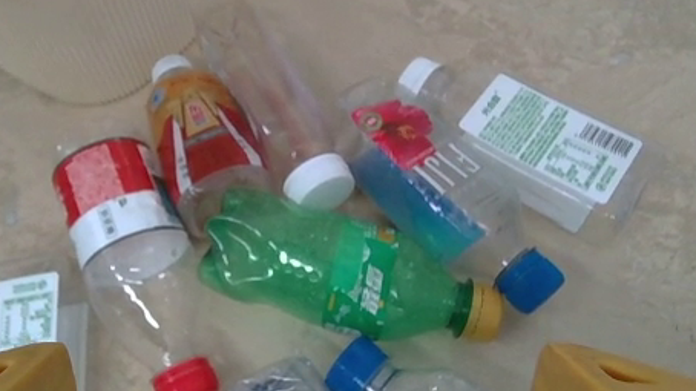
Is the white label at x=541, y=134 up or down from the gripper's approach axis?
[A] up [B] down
[B]
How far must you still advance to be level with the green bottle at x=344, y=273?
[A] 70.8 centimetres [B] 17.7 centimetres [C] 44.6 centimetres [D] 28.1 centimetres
[B]
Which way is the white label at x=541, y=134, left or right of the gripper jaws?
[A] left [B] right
[B]
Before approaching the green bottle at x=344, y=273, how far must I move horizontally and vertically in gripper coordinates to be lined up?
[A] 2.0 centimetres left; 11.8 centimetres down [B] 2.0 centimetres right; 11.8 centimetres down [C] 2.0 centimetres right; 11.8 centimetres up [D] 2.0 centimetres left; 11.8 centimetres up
[B]
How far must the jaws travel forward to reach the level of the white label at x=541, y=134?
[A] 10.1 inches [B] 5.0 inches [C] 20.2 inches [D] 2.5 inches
[A]
